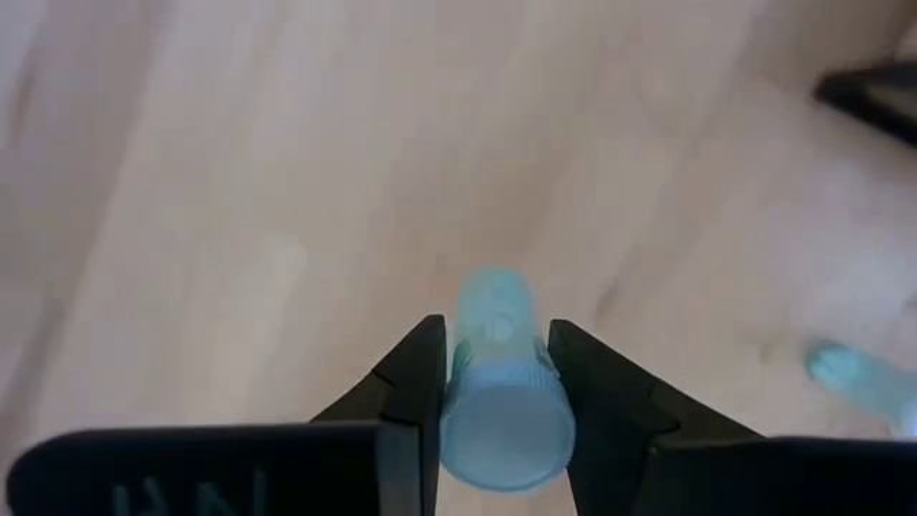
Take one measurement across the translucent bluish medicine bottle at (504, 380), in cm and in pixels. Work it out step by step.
Real size ≈ 2.0 cm
Edges: (452, 373), (565, 390)
Apparent size = √((565 - 452)² + (390 - 373)²) = 114 px
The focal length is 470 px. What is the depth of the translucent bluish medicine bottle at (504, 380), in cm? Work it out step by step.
Distance from the camera = focal length × real size / apparent size = 470 × 2.0 / 114 = 8.2 cm
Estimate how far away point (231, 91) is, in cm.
20.9
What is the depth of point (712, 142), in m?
0.215
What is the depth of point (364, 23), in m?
0.204
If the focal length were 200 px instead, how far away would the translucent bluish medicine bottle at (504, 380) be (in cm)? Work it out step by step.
Distance from the camera = focal length × real size / apparent size = 200 × 2.0 / 114 = 3.5 cm
